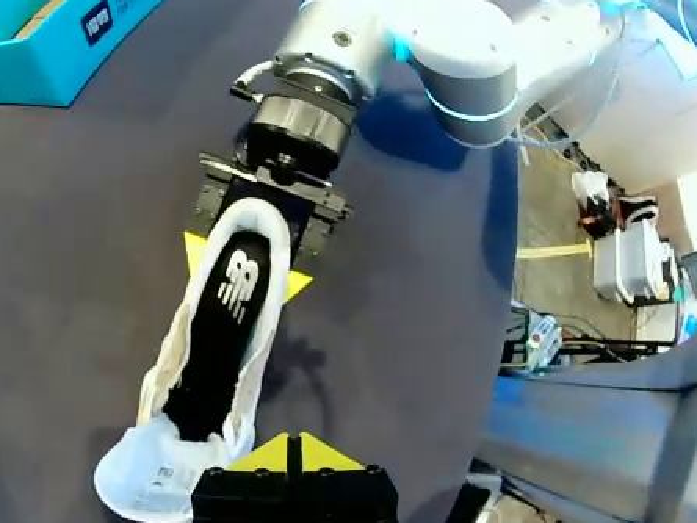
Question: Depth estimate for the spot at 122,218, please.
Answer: 282 millimeters

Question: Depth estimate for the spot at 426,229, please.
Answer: 396 millimeters

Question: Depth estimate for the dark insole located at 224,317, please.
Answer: 264 millimeters

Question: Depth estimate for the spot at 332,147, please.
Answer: 206 millimeters

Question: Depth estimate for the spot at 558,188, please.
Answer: 1802 millimeters

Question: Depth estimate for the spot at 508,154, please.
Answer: 495 millimeters

